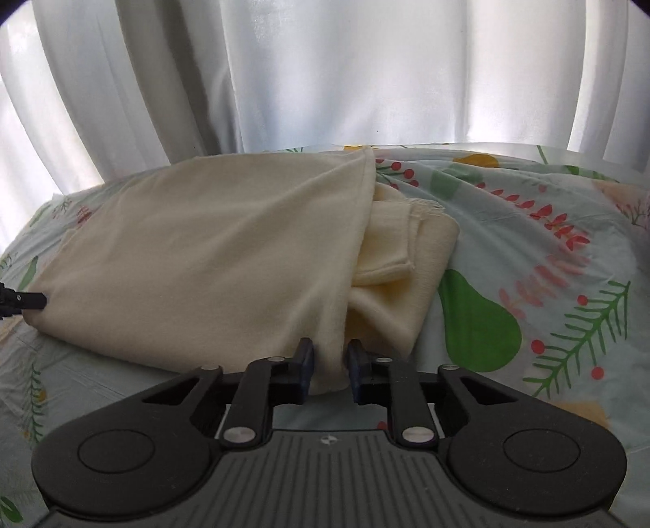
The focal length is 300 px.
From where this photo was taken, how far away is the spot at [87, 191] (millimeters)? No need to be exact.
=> 452 mm
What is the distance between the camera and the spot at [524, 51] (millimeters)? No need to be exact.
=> 250 mm
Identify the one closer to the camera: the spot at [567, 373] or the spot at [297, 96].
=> the spot at [567, 373]
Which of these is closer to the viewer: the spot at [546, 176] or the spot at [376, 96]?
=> the spot at [546, 176]
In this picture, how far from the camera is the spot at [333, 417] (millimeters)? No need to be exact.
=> 149 mm
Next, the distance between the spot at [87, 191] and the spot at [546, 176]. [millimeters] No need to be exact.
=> 755 mm
